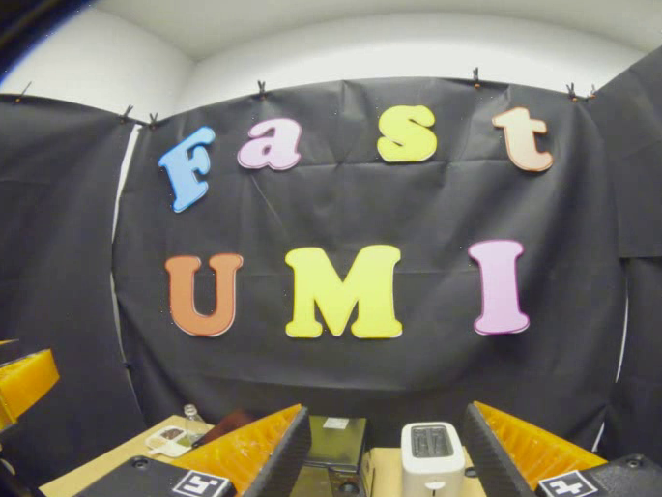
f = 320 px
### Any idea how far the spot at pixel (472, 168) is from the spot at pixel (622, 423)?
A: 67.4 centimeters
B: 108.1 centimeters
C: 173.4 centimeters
B

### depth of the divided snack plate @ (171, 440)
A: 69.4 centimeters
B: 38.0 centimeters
A

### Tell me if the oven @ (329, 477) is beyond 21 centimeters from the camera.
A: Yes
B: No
A

